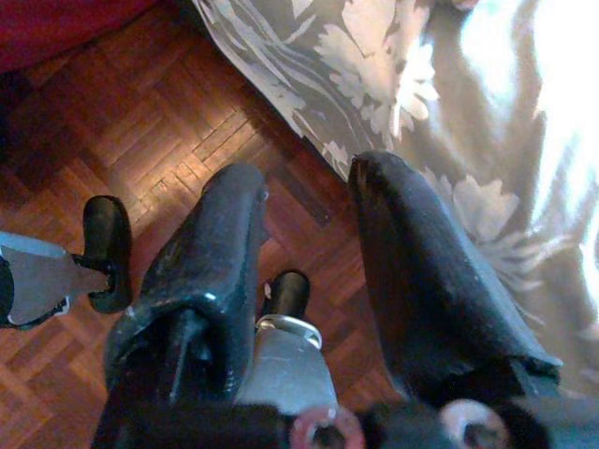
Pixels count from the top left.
The range from the camera to the spot at pixel (70, 431) is 27.1 in.
Of the grey floral sheet seen at (487, 122) and the spot at pixel (281, 51), the lower depth value goes to the grey floral sheet seen at (487, 122).
The spot at pixel (328, 130) lies at roughly 15.6 in from the camera.
In the comparison between the spot at pixel (430, 374) and the spot at pixel (456, 20), the closer to the camera is the spot at pixel (430, 374).
